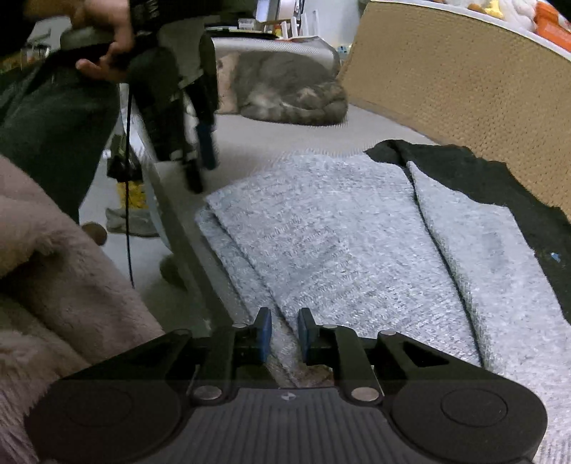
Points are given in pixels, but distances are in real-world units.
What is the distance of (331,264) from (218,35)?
875 mm

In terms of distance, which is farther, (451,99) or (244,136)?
(451,99)

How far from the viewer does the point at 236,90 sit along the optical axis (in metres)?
0.443

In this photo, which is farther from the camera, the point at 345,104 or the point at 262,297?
the point at 345,104

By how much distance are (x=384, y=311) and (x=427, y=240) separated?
0.097 meters

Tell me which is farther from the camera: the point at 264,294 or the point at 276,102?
the point at 276,102

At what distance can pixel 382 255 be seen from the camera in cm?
19.0

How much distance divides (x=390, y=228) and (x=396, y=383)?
177 millimetres

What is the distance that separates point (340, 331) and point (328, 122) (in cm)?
47.2

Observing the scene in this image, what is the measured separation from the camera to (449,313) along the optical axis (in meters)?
0.154

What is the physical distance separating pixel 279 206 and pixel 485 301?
0.184 metres

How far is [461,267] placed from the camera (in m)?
0.182

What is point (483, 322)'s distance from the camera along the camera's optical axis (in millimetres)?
142

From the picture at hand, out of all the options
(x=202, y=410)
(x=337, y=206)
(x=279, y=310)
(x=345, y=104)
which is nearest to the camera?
(x=202, y=410)

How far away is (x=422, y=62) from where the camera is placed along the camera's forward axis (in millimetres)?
520

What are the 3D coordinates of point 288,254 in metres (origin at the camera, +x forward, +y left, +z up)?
(0.188, -0.002, -0.001)

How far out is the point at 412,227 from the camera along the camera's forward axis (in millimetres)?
225

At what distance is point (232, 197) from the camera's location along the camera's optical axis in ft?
0.734

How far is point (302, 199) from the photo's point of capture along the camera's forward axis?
8.83 inches

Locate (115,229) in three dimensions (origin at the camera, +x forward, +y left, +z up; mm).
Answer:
(833, 620, 86)

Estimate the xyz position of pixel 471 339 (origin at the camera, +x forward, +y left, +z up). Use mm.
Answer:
(140, -126, -58)

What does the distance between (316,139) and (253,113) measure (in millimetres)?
143

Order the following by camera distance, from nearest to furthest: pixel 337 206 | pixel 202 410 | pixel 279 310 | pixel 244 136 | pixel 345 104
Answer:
pixel 202 410 → pixel 279 310 → pixel 337 206 → pixel 244 136 → pixel 345 104
